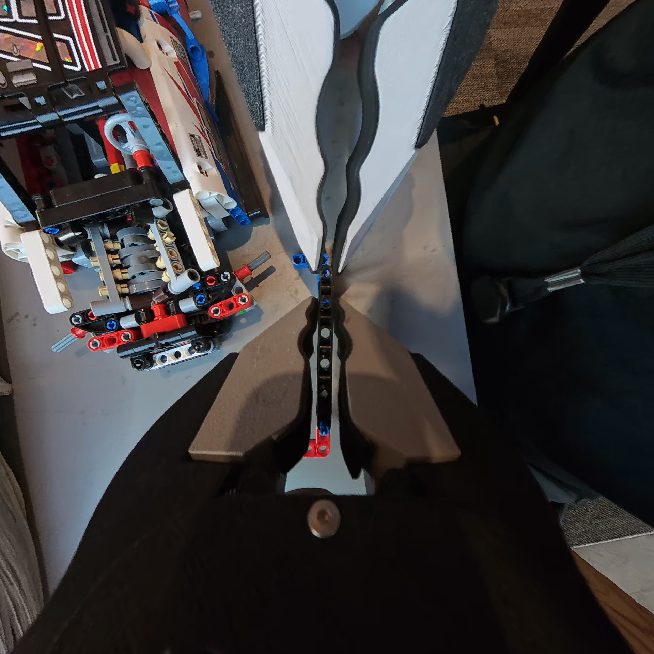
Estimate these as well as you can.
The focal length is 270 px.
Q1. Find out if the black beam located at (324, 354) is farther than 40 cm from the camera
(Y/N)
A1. N

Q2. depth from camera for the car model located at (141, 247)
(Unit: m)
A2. ~0.145 m

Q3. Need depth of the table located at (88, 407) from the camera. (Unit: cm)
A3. ~16.8 cm

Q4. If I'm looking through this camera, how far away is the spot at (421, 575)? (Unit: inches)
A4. ~1.7 in

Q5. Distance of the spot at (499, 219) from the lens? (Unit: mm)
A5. ~168 mm

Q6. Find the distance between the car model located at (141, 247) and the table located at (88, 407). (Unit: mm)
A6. ~105 mm

